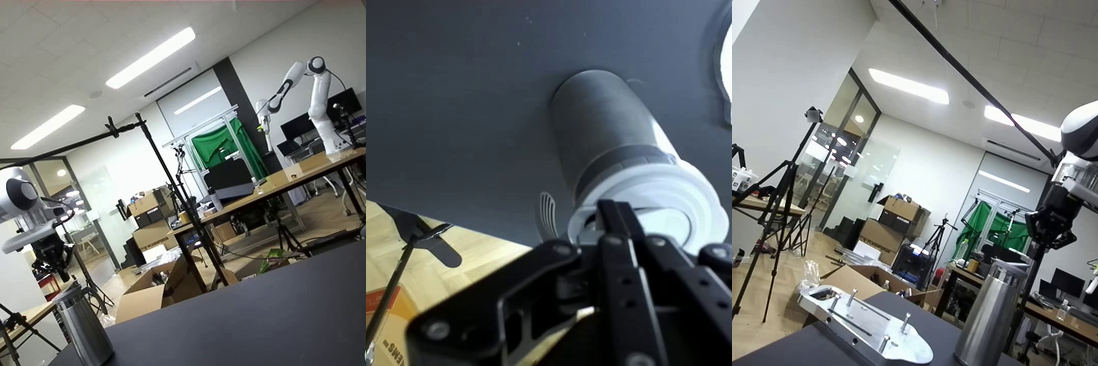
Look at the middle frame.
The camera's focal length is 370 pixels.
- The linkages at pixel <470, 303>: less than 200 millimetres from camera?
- yes
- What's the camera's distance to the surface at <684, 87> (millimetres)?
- 416 millimetres
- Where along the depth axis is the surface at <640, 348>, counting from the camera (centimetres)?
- 7.2 centimetres
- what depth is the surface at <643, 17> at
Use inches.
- 15.0 inches
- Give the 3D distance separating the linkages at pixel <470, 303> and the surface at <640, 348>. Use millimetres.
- 44 millimetres
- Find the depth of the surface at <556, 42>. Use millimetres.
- 390 millimetres
